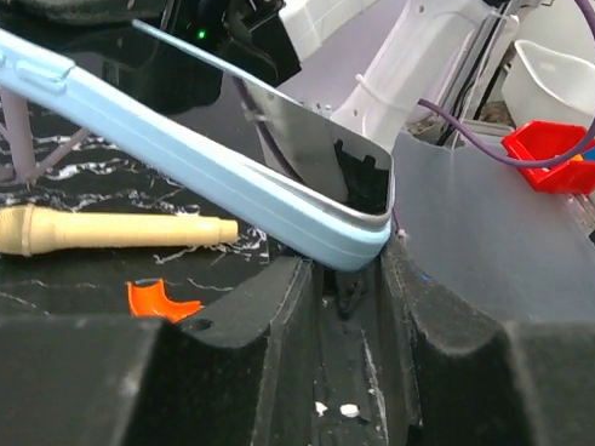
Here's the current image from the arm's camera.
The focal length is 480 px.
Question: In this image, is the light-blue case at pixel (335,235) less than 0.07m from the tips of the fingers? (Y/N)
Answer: Y

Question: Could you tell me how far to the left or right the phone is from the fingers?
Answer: left by 0.004m

